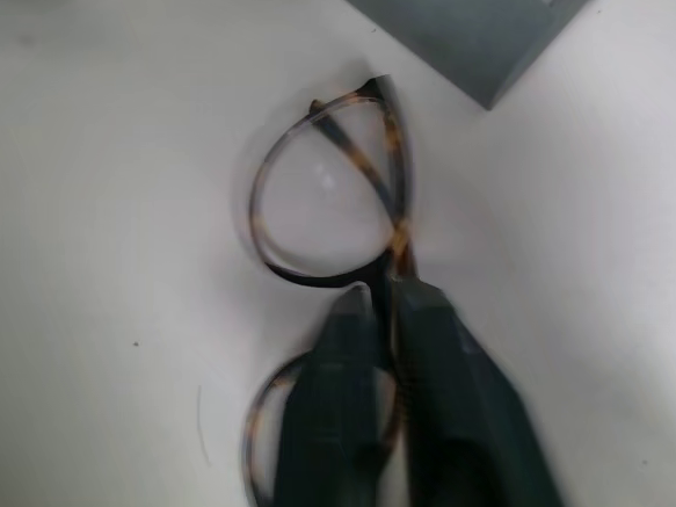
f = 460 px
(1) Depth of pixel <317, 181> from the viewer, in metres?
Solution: Depth: 0.128 m.
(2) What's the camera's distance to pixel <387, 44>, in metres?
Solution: Roughly 0.139 m from the viewpoint.
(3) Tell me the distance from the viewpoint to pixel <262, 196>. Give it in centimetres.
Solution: The depth is 12.7 cm.
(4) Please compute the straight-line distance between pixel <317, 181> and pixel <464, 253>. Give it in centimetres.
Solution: Approximately 4.4 cm.
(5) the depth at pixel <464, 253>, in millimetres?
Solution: Estimated at 120 mm.
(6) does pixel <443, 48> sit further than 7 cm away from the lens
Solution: yes
